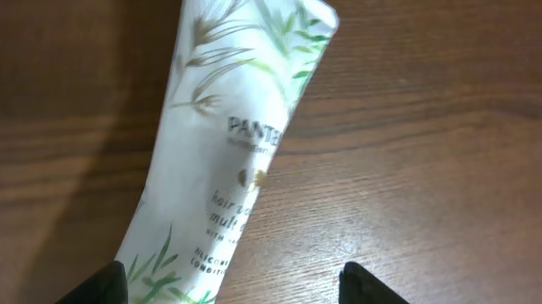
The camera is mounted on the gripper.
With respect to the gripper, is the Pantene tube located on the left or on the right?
Right
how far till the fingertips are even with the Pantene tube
7.5 centimetres
